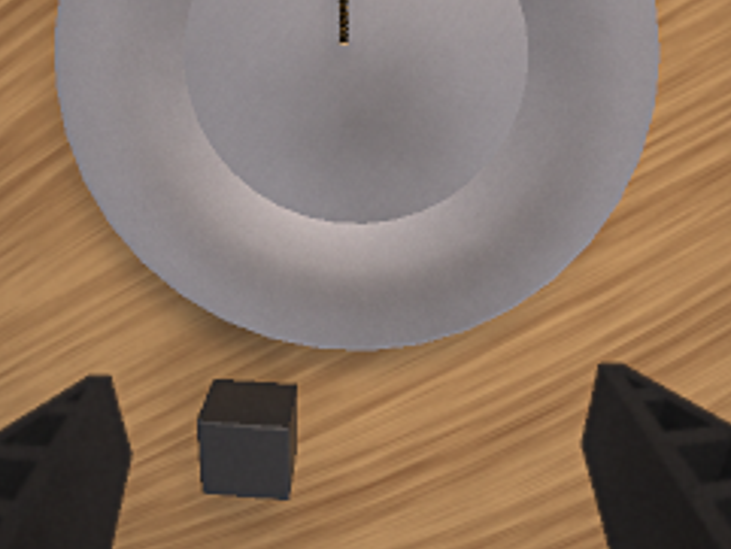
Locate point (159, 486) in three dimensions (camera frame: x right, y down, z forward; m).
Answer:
(-0.114, 0.119, 0.374)

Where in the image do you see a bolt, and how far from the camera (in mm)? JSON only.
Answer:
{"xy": [344, 7], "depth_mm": 278}

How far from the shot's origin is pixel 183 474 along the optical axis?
0.370m

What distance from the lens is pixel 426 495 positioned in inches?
14.69

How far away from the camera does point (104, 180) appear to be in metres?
0.295

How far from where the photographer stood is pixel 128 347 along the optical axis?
34.3 centimetres

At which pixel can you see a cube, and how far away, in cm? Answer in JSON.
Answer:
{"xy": [247, 438], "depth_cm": 31.1}

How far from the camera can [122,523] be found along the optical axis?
38.4 centimetres

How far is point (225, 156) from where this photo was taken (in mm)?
306

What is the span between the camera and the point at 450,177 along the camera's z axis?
0.309 meters

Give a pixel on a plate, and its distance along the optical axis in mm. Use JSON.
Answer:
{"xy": [389, 122], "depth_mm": 300}

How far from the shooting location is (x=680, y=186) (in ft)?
1.026
